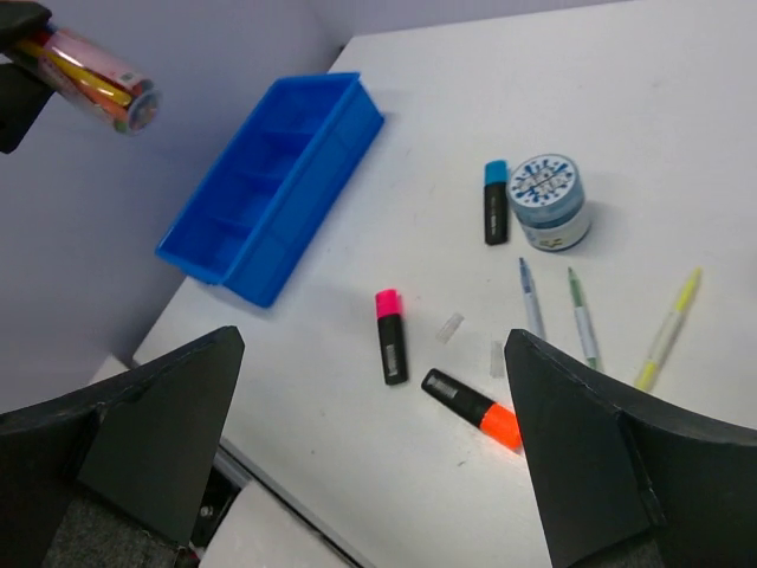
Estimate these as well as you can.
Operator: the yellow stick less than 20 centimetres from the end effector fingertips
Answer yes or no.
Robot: no
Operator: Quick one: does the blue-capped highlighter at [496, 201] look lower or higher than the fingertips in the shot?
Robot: higher
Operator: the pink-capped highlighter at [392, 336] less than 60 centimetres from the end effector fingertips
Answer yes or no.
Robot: yes
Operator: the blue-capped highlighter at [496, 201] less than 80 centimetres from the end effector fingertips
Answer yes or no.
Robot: yes
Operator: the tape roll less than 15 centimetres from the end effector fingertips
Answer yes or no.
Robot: no
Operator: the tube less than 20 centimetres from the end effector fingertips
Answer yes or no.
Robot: no
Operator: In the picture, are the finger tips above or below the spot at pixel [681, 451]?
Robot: above
